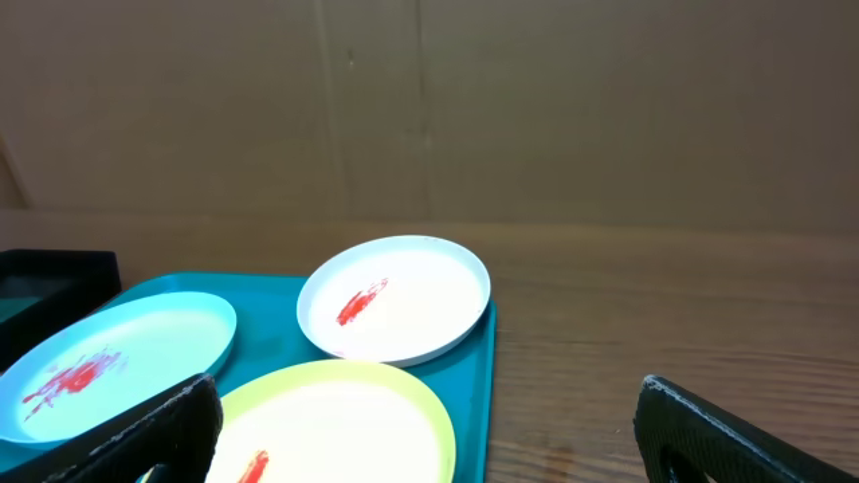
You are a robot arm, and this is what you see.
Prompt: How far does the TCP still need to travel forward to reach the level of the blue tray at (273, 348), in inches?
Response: 9.9

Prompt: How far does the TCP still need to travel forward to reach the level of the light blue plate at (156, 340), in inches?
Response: 10.6

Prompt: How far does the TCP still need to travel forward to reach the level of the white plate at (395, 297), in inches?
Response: 12.1

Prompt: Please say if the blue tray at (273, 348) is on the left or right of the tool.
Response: left

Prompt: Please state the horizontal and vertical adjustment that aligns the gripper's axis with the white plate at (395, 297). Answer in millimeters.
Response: left: 33 and down: 166

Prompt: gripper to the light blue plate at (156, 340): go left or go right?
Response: left

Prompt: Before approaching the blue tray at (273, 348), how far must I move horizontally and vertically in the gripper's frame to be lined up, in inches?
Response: left: 5.6 and down: 7.4

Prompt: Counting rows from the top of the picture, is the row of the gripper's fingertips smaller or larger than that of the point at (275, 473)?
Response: smaller

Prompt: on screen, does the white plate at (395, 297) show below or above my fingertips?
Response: above

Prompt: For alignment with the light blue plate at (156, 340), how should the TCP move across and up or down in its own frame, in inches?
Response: left: 10.4 and down: 7.6

